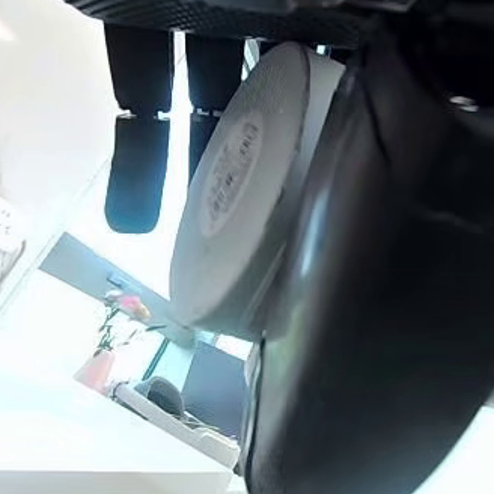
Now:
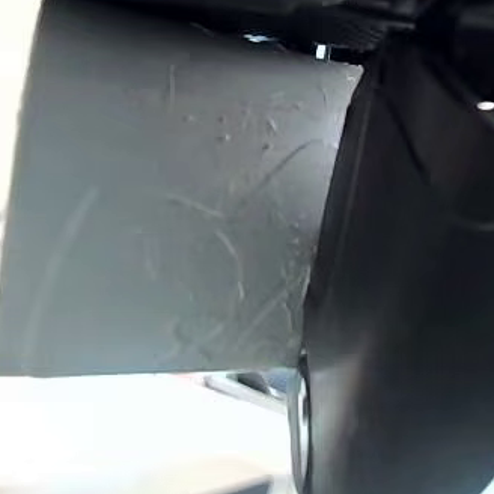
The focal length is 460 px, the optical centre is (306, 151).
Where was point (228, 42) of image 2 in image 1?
moved
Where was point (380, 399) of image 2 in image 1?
on the gripper
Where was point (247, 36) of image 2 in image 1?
moved
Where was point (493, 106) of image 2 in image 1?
on the gripper
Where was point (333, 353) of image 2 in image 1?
on the gripper
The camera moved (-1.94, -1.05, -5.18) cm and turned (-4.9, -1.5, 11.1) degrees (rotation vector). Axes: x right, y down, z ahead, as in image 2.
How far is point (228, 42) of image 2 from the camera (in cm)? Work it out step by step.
Match in image 1: it moved, so can't triangulate
Depth by eye ≈ 7.5 cm
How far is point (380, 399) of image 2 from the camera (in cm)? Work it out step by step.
Match in image 1: it moves with the camera, so can't triangulate
Depth by eye ≈ 6.4 cm
